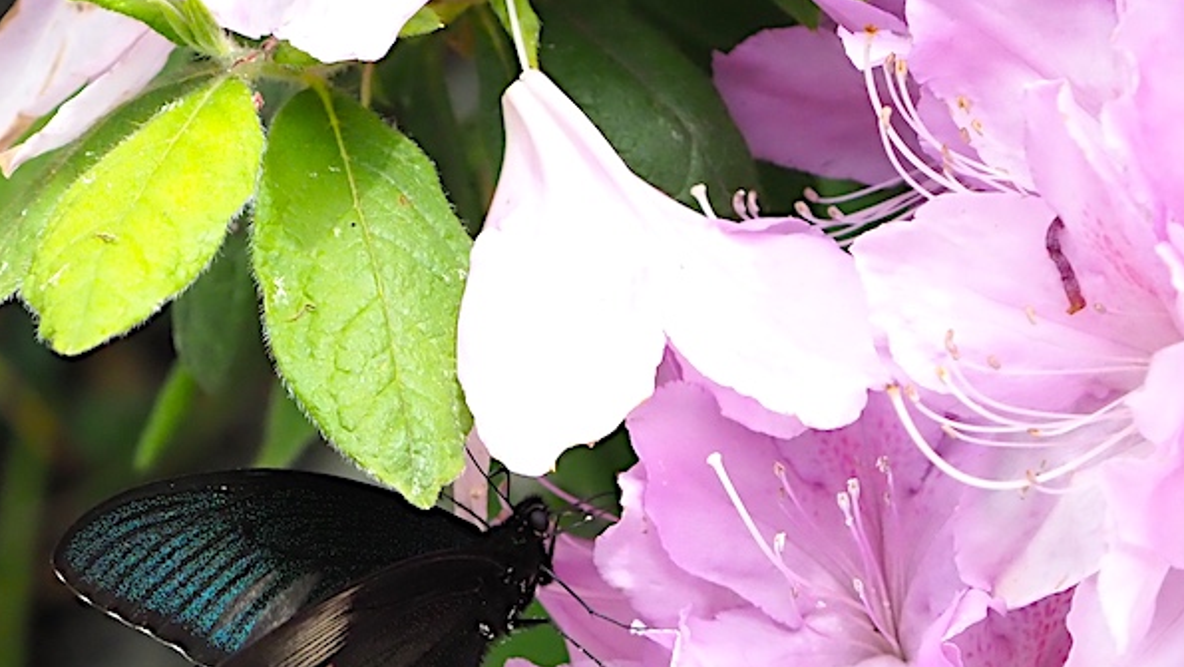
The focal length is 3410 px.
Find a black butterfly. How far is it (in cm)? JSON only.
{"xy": [297, 646], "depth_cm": 40.6}
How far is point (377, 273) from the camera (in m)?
0.375
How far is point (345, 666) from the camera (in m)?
0.409
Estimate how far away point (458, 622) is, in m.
0.418
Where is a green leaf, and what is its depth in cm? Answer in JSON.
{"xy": [363, 289], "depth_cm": 37.3}
